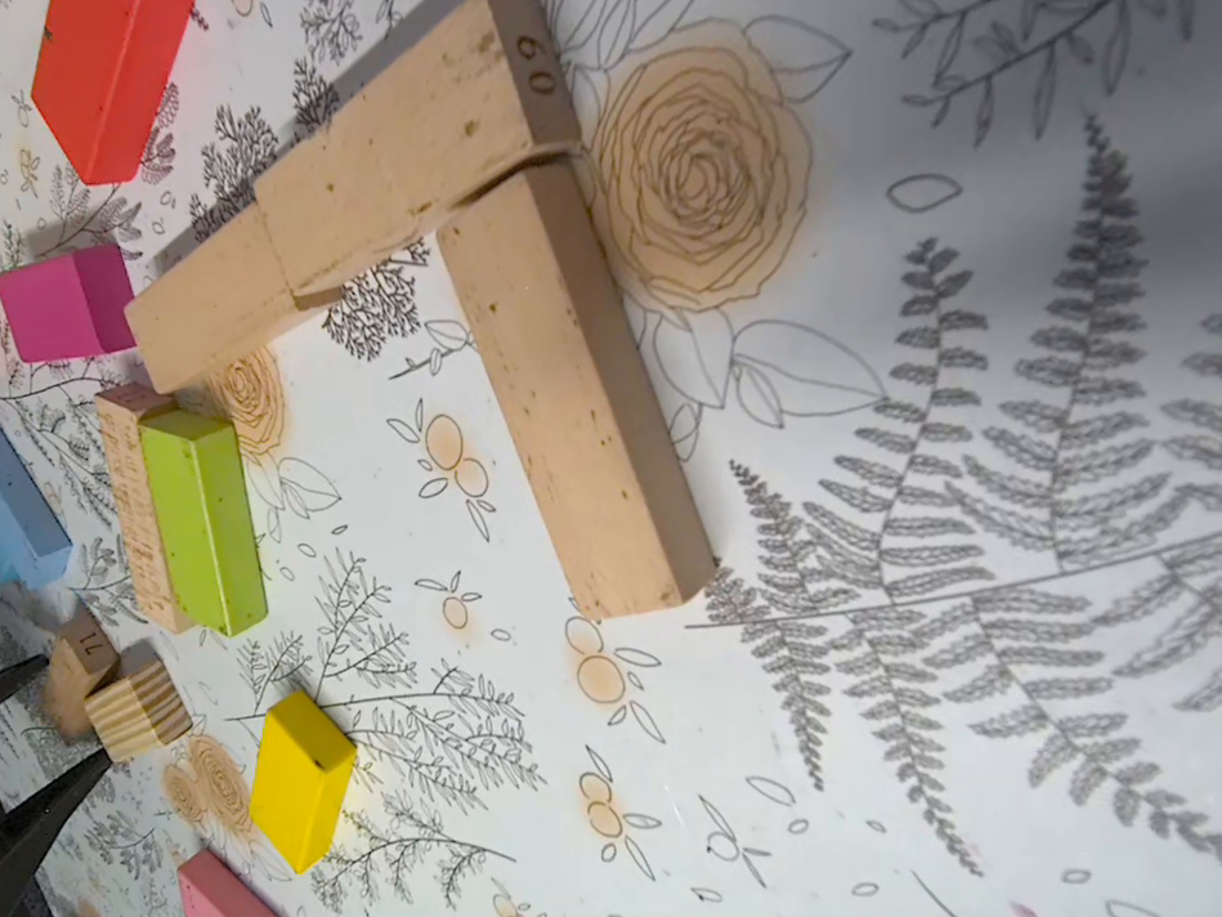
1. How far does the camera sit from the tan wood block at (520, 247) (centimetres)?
15.2
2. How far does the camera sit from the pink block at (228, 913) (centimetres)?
35.2
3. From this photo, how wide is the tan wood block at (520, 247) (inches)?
1.1
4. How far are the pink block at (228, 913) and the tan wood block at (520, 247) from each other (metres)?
0.301
